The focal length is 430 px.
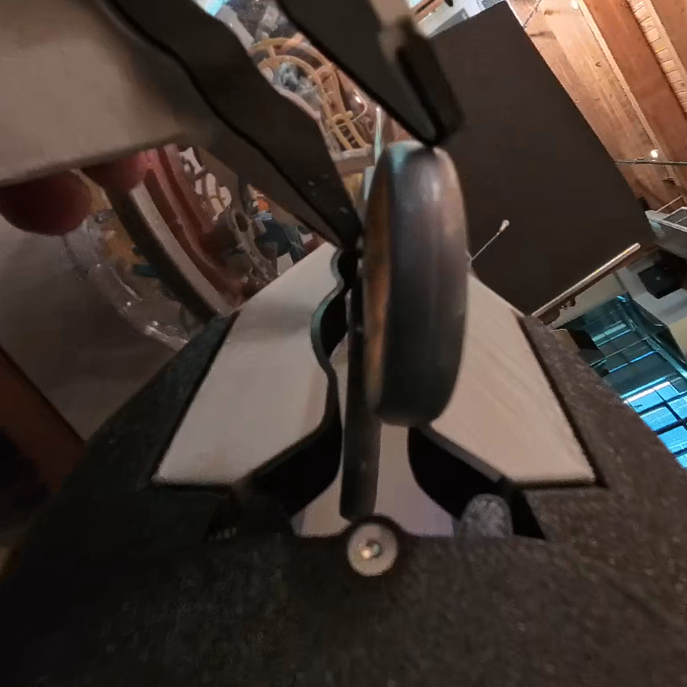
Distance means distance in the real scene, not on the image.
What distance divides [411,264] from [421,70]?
0.026m

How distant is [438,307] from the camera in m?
0.059

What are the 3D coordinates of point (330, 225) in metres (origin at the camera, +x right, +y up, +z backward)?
(-0.002, 0.026, -0.091)

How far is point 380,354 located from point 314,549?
2.5cm

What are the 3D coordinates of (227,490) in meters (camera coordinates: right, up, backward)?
(-0.016, -0.020, -0.069)

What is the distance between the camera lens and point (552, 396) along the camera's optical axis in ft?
0.249

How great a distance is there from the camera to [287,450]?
72mm

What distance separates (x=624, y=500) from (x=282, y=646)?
0.048m

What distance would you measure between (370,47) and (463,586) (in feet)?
0.218

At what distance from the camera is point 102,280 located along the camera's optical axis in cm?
19.6

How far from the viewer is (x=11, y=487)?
223 millimetres

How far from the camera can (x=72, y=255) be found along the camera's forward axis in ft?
0.629

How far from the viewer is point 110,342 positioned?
24.2cm

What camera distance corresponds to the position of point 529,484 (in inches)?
2.56

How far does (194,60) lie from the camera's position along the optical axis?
0.083 metres

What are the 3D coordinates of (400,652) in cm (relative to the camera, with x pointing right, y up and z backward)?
(0.6, -3.1, -4.9)
